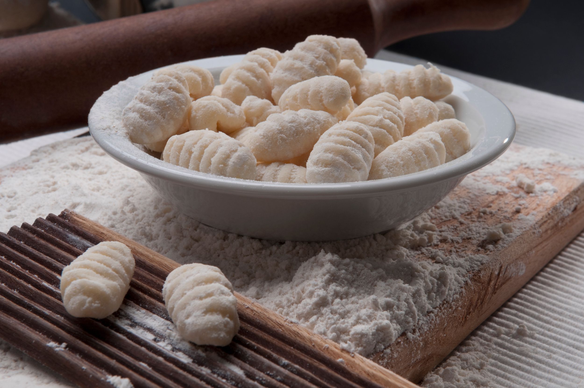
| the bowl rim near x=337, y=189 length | 14.7 cm |
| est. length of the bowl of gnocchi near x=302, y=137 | 16.3 cm |
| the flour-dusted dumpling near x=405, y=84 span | 4.2 cm |
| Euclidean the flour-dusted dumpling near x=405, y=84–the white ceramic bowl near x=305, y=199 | 9.9 cm |
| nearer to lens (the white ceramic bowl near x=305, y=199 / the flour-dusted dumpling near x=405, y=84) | the white ceramic bowl |
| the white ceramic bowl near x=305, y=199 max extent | 15.3 cm |
